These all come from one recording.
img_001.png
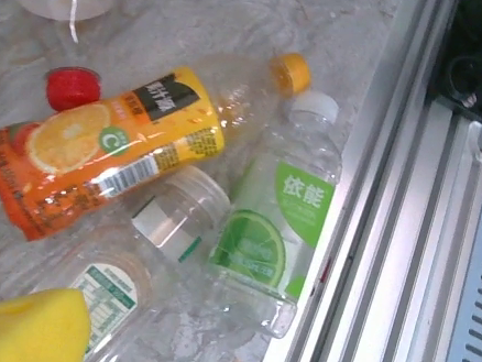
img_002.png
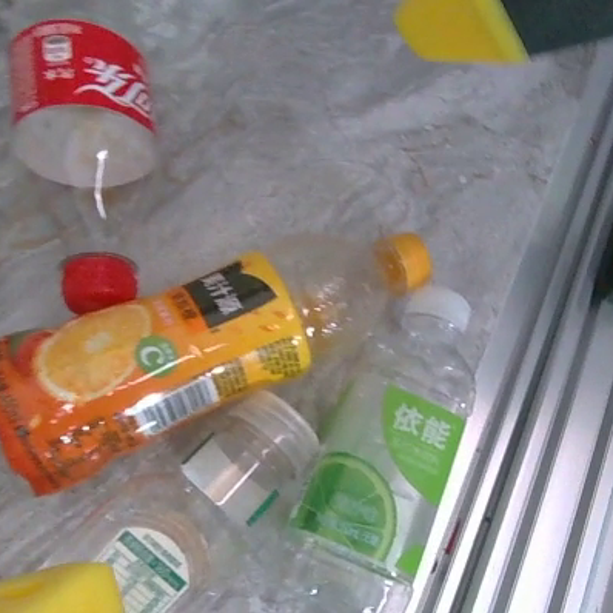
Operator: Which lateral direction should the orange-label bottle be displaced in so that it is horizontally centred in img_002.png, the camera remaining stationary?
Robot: right
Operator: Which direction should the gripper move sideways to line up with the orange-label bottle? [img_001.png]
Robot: left
